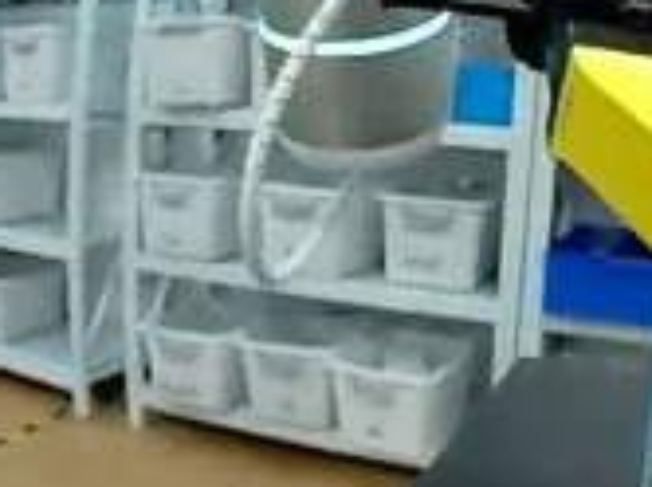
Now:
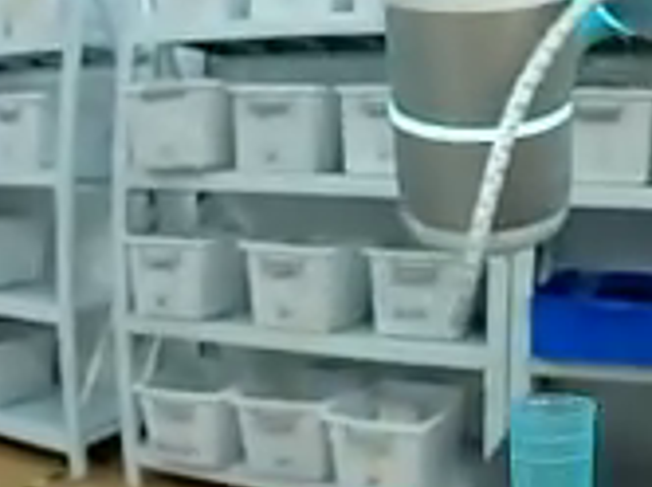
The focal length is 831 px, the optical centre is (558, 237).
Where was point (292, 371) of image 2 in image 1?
[302, 315]
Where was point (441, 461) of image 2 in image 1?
[446, 415]
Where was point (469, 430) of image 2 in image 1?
[476, 384]
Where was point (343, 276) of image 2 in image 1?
[356, 221]
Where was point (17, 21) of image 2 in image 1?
out of view
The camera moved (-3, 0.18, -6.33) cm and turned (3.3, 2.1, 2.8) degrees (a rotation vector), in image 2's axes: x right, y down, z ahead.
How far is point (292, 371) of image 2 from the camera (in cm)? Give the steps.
Match in image 1: (302, 315)
Lens distortion: too large to triangulate
Estimated depth ≈ 236.7 cm
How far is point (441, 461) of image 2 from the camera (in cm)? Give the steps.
Match in image 1: (446, 415)
Lens distortion: too large to triangulate
Estimated depth ≈ 213.6 cm
